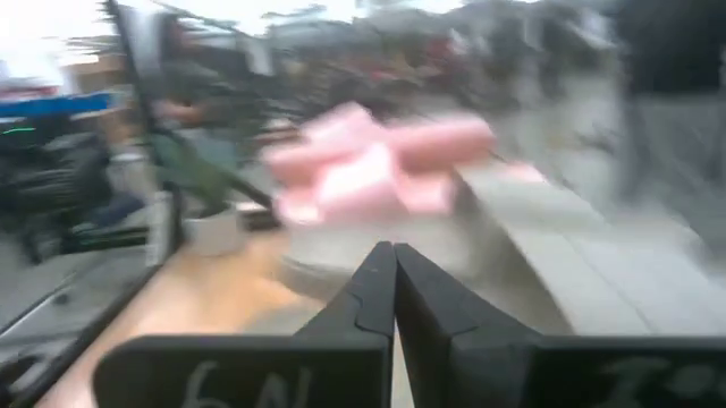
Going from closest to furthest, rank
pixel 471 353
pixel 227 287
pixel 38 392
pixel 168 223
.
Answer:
pixel 471 353 → pixel 38 392 → pixel 227 287 → pixel 168 223

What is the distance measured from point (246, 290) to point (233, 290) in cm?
2.3

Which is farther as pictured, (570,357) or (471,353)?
(471,353)

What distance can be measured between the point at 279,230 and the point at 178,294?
228 mm

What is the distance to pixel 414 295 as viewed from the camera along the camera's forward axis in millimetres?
84

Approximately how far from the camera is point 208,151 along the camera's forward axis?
2.179 feet

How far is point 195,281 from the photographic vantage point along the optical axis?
0.596 meters

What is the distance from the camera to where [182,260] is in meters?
0.681

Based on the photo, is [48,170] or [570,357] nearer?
[570,357]

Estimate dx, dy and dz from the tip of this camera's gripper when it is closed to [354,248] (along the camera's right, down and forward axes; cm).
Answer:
(-1.6, 1.2, 13.3)

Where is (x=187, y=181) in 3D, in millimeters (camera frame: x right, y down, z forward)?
(-304, -35, 640)

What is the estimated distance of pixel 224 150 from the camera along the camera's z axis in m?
0.672

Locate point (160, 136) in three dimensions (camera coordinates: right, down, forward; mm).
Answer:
(-380, -123, 690)

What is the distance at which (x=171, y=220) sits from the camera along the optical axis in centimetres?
73.7

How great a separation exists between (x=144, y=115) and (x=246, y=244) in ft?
1.006

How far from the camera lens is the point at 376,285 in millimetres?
77

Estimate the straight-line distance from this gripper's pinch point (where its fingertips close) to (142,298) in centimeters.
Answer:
59.7

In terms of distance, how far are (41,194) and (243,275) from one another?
19.55 inches

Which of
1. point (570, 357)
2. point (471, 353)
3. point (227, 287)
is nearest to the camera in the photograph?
point (570, 357)

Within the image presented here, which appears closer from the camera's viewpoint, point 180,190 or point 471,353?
point 471,353

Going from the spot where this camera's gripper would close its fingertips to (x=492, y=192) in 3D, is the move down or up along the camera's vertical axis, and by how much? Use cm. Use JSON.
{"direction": "up", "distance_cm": 2.5}

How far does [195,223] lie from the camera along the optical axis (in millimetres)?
670

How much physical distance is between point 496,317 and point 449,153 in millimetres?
326

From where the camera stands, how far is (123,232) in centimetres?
81.5

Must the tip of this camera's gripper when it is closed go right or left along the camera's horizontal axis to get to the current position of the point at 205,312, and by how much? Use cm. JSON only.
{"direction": "left", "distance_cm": 22.9}

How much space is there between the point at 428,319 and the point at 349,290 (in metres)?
0.017

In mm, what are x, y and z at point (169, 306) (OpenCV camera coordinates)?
(-283, 154, 538)
